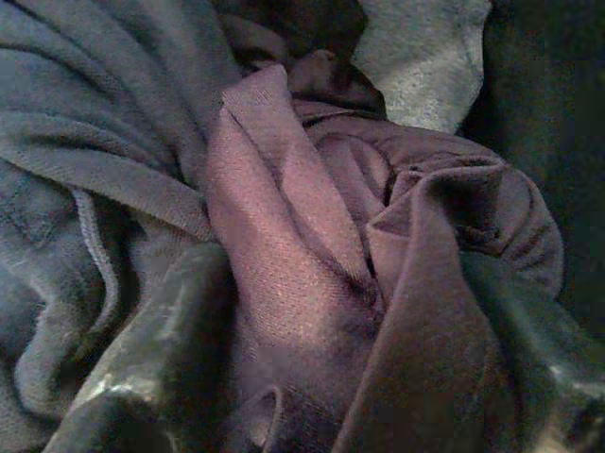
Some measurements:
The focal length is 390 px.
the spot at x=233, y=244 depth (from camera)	92 mm
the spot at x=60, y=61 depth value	91 mm
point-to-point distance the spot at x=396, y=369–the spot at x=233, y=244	48 mm
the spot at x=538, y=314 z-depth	68 mm
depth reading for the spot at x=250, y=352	81 mm
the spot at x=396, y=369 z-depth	63 mm
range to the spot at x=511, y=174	114 mm
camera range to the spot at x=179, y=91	112 mm
